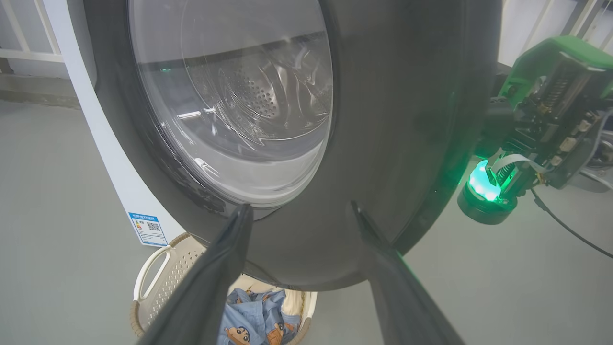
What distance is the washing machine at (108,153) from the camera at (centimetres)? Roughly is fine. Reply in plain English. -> Looking through the camera, the washing machine at (108,153) is about 41cm away.
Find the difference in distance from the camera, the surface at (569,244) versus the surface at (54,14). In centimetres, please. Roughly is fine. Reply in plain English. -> In this image, the surface at (569,244) is behind the surface at (54,14) by roughly 46cm.
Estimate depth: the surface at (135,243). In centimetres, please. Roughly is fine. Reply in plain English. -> Relative to the camera, the surface at (135,243) sits at a depth of 57cm.
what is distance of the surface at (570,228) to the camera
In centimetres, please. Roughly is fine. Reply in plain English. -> The photo places the surface at (570,228) at a depth of 81cm.
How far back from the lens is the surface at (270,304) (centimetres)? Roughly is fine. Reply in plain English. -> Looking through the camera, the surface at (270,304) is about 41cm away.
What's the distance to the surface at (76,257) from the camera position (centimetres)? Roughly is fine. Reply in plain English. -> The range from the camera to the surface at (76,257) is 52cm.
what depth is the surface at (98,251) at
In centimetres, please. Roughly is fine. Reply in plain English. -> From where the picture was taken, the surface at (98,251) is about 54cm away.
